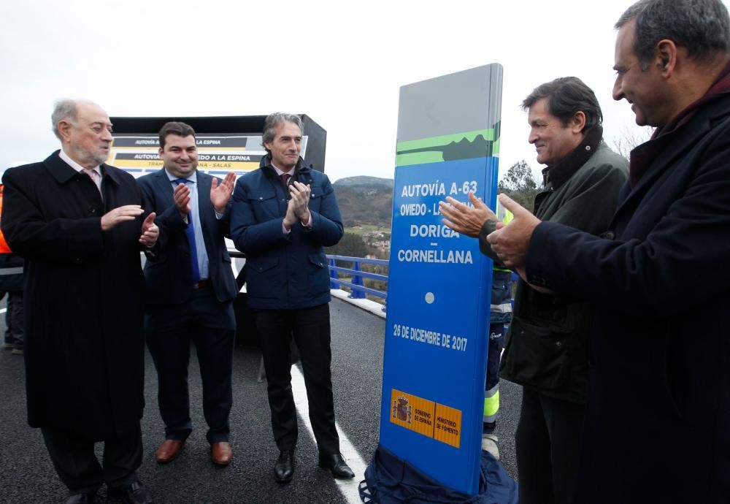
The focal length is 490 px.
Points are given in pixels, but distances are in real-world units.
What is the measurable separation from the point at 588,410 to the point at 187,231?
2.70 m

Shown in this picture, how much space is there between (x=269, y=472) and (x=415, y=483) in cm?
96

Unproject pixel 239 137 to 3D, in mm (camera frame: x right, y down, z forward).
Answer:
(-1502, -1363, 5828)

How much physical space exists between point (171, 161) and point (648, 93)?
289 cm

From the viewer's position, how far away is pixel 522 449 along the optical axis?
194 centimetres

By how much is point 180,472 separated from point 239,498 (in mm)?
543

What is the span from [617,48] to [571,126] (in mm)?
685

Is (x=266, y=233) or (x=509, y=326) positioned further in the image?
(x=266, y=233)

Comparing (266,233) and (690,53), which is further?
(266,233)

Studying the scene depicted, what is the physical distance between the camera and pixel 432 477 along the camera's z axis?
260cm

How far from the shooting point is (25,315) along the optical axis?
8.24 feet

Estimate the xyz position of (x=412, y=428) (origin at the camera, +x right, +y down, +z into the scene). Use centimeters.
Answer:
(27, 99, 274)

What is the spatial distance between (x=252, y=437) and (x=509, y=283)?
2.25m

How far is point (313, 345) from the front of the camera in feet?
10.0

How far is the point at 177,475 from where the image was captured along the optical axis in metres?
2.98

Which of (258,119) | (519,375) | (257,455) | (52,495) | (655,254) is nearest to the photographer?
(655,254)

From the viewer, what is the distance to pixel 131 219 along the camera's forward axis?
2.56 m

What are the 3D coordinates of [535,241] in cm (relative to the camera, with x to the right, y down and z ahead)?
(45, -3, 130)

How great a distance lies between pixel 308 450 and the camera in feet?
11.0

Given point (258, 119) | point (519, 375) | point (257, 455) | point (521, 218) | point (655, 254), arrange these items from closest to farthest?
point (655, 254)
point (521, 218)
point (519, 375)
point (257, 455)
point (258, 119)

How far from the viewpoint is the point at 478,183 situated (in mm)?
2463

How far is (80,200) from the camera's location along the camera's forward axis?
2.62 metres
